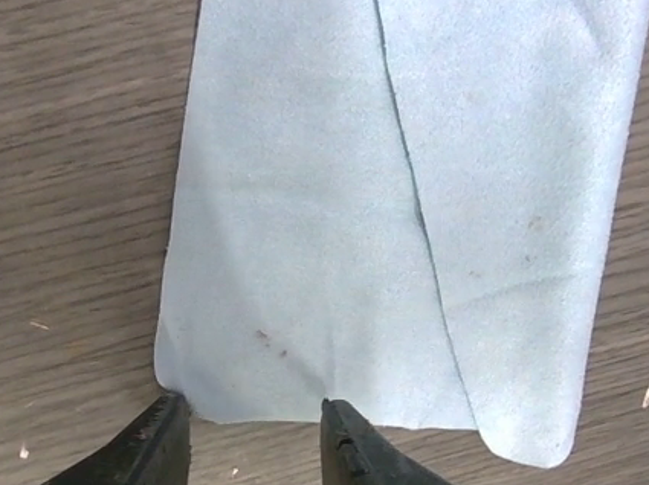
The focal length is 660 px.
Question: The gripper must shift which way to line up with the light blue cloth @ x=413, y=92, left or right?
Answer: right

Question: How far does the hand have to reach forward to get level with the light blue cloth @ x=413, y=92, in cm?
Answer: ~3 cm

